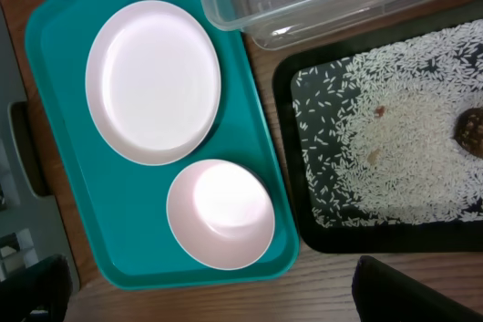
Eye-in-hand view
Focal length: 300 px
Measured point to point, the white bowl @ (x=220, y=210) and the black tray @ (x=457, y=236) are 0.23 m apart.
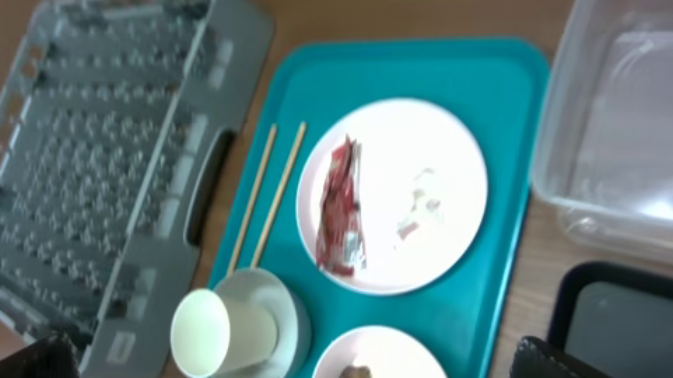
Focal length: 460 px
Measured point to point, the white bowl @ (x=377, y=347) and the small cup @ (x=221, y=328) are 0.14 m apart.
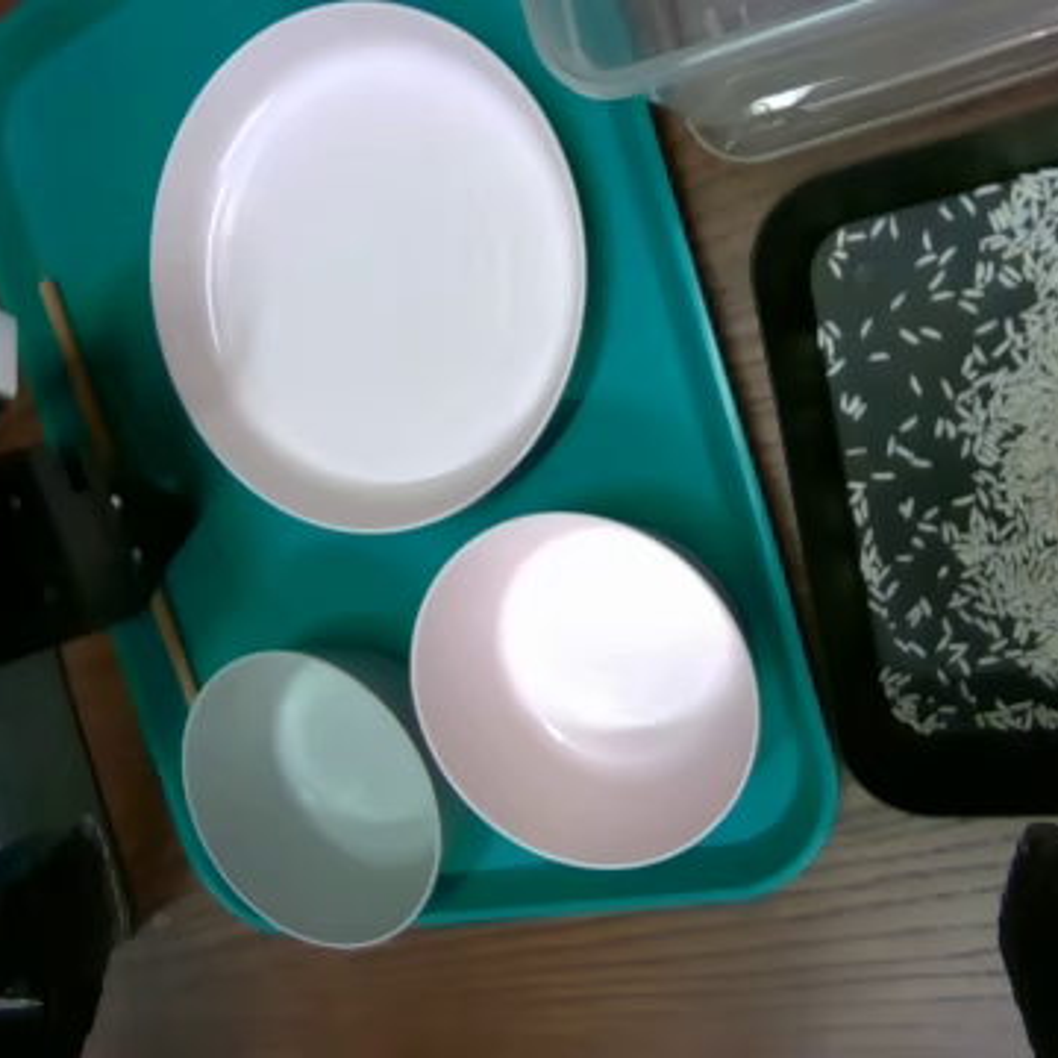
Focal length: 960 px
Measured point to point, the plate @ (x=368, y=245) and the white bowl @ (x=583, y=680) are 0.18 m apart.
